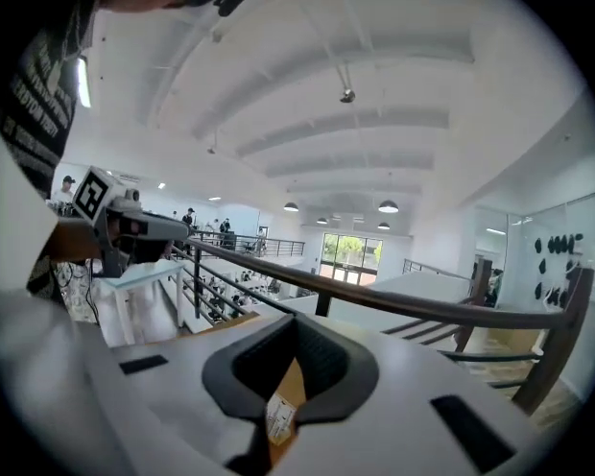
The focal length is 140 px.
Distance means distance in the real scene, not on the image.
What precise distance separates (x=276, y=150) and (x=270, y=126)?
37.62 inches

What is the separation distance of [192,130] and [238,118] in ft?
4.465

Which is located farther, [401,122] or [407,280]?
[401,122]

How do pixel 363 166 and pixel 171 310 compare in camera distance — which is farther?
pixel 363 166

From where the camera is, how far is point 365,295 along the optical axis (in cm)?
54.9

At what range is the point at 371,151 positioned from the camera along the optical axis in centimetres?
327.4

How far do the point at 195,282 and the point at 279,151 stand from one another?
161.87 inches

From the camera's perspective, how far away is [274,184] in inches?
225.67

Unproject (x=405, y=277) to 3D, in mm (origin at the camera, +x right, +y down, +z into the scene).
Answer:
(1439, 525, 1634)

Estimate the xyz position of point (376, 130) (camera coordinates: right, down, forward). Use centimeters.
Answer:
(171.0, -235.6, 250.9)

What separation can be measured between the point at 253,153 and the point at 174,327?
4501 mm

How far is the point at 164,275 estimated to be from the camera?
3.305 feet

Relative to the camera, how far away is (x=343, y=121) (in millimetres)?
2575

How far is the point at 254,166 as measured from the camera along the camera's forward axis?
5100 mm

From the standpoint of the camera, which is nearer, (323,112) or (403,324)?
(403,324)

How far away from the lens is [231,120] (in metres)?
2.724

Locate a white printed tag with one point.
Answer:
(276, 416)

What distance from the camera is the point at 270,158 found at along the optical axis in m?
4.469
